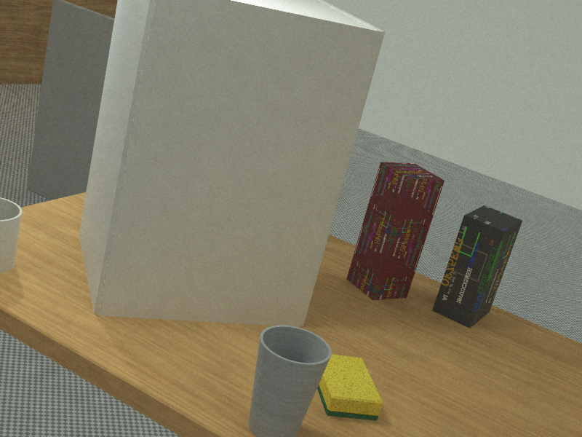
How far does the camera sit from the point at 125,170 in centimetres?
96.8

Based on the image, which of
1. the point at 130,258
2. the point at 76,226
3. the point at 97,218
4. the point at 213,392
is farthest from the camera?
the point at 76,226

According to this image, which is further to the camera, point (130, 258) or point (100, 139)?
point (100, 139)

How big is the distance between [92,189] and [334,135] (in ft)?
1.192

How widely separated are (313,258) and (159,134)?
0.273m

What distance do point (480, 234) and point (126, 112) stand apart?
1.849 feet

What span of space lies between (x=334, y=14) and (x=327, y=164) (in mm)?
190

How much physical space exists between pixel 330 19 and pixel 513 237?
496mm

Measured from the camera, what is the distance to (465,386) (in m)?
1.092

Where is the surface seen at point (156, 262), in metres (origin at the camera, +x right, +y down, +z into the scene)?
(-0.168, 0.055, 1.028)

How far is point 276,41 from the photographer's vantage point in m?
0.961

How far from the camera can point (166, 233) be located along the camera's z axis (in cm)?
101.7

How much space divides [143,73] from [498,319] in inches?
28.16

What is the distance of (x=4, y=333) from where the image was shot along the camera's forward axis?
243.2 centimetres

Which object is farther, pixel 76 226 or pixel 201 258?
pixel 76 226

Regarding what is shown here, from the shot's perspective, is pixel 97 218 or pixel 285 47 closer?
pixel 285 47

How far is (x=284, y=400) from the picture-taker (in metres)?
0.847

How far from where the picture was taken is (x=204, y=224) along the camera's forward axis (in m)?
1.028

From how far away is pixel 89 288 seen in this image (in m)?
1.087

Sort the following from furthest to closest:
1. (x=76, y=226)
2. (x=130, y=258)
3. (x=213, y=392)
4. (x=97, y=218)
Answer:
(x=76, y=226), (x=97, y=218), (x=130, y=258), (x=213, y=392)

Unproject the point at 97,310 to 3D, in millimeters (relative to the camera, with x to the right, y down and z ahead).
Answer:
(-242, 115, 1034)

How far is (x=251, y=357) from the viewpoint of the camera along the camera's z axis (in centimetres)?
102.9

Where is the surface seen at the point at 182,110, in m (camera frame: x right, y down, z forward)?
(-0.126, -0.126, 0.960)
